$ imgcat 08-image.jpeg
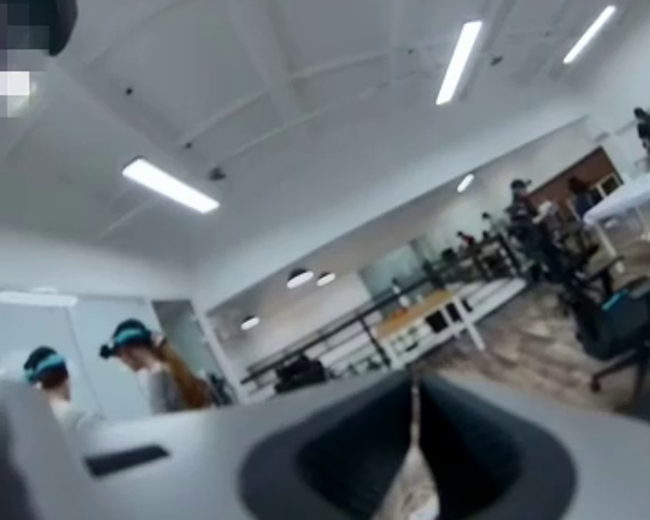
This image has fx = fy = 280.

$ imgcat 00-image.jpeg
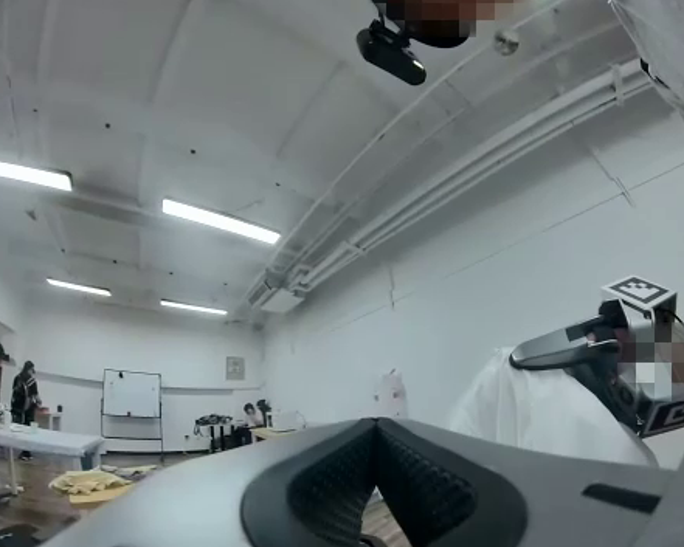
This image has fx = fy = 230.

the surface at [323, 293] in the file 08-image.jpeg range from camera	6.52 metres
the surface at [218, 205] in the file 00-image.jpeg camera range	3.14 metres
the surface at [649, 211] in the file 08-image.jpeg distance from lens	2.19 metres
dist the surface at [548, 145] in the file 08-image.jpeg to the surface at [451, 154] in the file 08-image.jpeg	2.76 metres
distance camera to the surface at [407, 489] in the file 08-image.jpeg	1.58 metres
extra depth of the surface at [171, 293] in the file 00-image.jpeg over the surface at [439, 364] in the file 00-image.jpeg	2.40 metres
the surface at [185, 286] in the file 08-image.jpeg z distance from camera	4.29 metres
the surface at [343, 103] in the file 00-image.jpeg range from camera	2.27 metres
